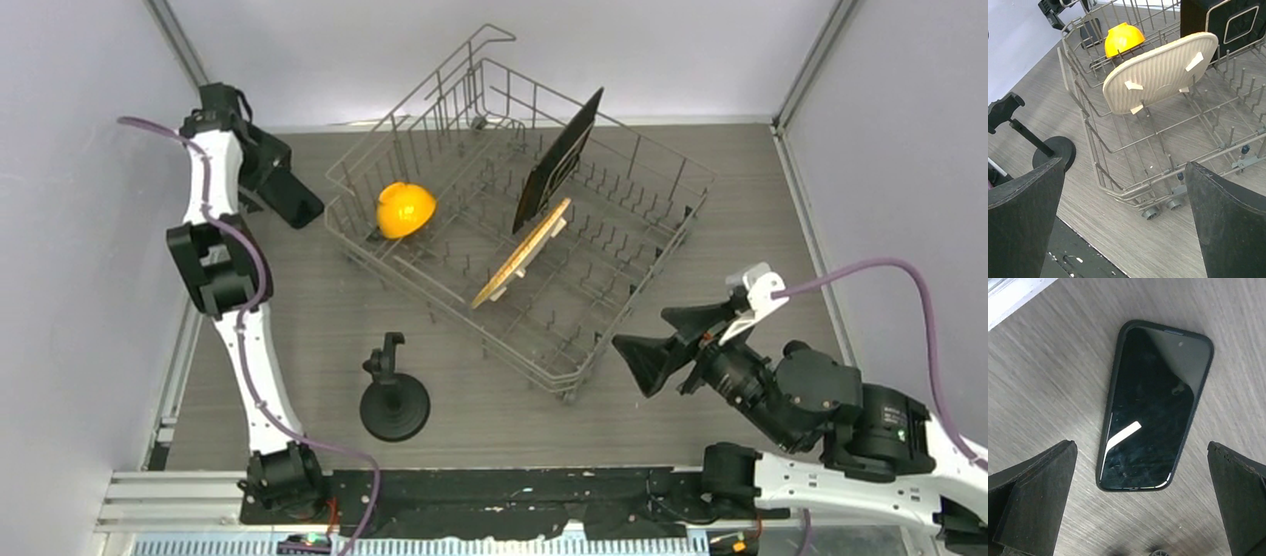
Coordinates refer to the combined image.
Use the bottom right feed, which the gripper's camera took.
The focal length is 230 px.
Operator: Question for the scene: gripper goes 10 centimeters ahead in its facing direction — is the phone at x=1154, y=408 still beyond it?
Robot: No
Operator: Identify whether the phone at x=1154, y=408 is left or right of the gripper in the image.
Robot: Right for the phone at x=1154, y=408.
